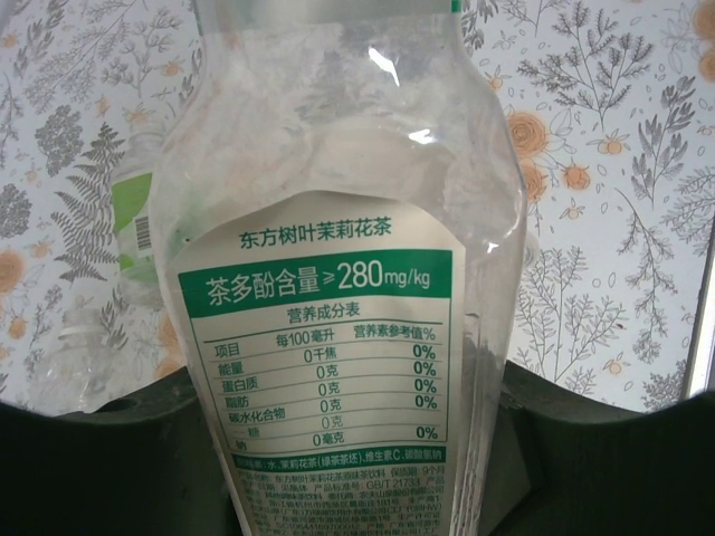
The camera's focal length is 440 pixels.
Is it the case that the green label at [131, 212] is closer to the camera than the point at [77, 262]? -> yep
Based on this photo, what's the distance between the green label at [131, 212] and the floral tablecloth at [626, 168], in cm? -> 38.5cm
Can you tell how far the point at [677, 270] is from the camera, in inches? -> 12.5in
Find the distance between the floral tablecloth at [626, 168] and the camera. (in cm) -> 33.8cm
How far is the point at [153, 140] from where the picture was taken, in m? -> 0.385m
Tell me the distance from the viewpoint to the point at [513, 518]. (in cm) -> 7.2cm
